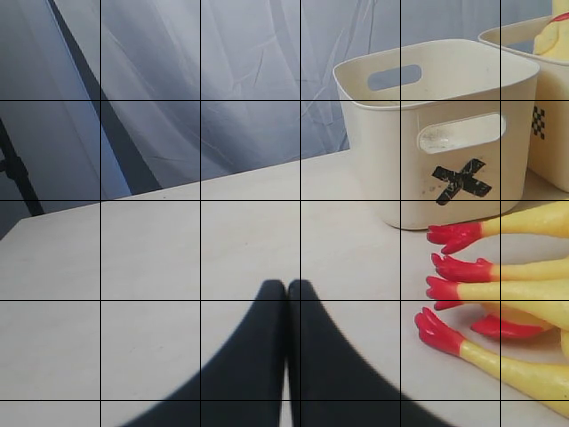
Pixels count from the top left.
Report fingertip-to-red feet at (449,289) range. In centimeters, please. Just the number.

22.9

